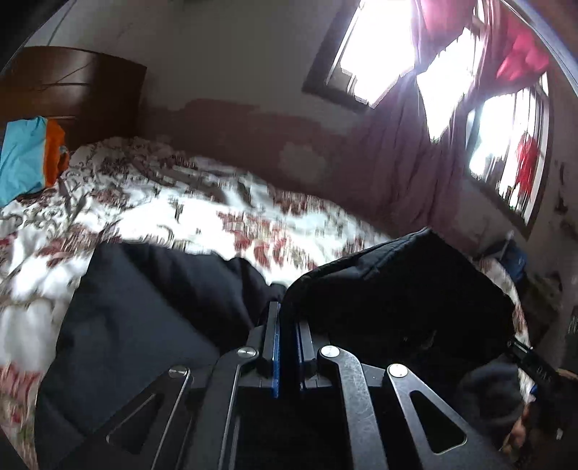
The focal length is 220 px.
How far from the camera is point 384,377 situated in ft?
0.20

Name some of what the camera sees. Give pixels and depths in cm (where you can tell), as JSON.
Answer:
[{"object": "black coat", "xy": [152, 319]}, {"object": "bed", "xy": [202, 213], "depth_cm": 34.1}, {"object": "purple curtain", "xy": [412, 152], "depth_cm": 76.9}, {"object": "brown headboard", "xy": [80, 89]}]

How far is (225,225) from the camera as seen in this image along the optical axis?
0.33 m

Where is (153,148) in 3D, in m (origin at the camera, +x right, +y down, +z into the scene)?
(-0.560, -0.438, 0.767)

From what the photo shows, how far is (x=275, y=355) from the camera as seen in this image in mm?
75

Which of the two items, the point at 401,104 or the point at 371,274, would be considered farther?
the point at 401,104

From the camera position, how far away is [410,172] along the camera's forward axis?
80.8 centimetres

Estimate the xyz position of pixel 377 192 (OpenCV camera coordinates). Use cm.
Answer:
(39.0, -24.8, 86.9)

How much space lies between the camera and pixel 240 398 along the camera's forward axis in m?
0.06

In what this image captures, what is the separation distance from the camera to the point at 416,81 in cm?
66.1

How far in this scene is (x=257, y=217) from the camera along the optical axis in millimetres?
392

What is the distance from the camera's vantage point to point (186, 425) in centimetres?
4.5

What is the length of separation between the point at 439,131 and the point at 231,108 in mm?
985

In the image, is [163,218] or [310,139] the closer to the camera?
[163,218]

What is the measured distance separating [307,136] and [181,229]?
78.7 centimetres

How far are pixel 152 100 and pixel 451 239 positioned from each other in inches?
66.91

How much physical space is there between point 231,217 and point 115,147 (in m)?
0.81

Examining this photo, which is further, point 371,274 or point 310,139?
point 310,139
